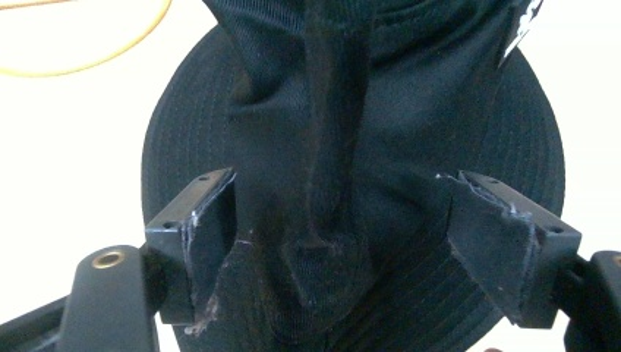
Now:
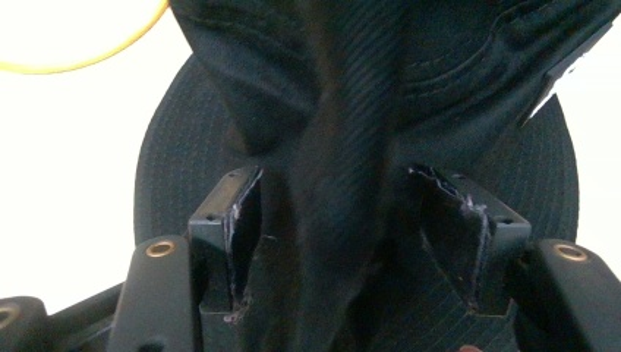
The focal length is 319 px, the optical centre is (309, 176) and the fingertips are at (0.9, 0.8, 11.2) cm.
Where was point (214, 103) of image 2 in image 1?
[216, 82]
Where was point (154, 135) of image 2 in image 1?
[159, 120]
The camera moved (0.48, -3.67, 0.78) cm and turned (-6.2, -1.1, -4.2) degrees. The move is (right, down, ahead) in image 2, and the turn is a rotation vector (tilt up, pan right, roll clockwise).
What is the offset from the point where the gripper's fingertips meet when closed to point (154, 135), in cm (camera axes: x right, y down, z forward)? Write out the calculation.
Match in image 1: (159, 120)
Lens distortion: small
With the camera's turn undone = (159, 120) rotated by (6.2, 1.1, 4.2) degrees = (168, 73)
Parallax in y = 73 - 135 = -62 px
Pixels from centre = 73 - 176 = -103 px
Depth = (focal length * move down - pixels from centre * move ahead) / parallax = (319 * (-3.67) - (-103) * 0.78) / (-62) = (-1170.73 - (-80.34)) / (-62) = -1090.39 / (-62) = 17.6 cm
Right of the camera = (x - centre x) * depth / focal length = (154 - 309) * 17.6 / 319 = -8.6 cm
Down from the camera = (y - centre y) * depth / focal length = (135 - 176) * 17.6 / 319 = -2.3 cm
Offset = (right, down, depth) - fingertips = (-8.6, -2.3, 17.6) - (0.9, 0.8, 11.2) = (-9.5, -3.1, 6.4) cm
Between the fingers? no
